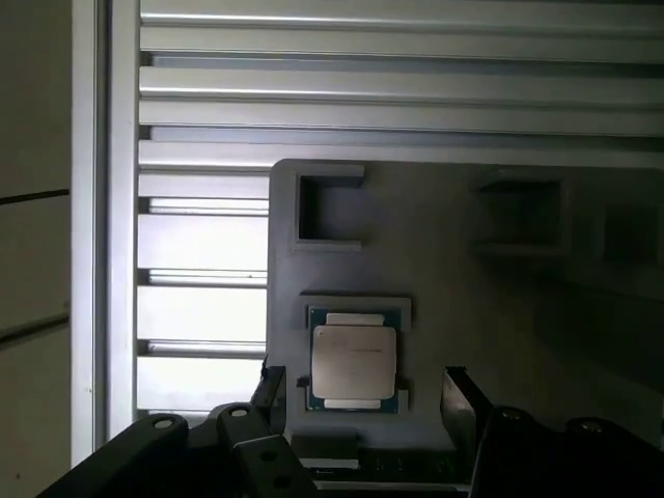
The z-distance from the camera to the point at (x=53, y=109) is 102.9 centimetres.
The z-distance from the camera to the point at (x=117, y=188) is 22.3 centimetres.
The z-distance from the camera to the point at (x=488, y=73) is 22.2 centimetres.
The z-distance from the camera to the point at (x=52, y=153) is 103.3 centimetres.
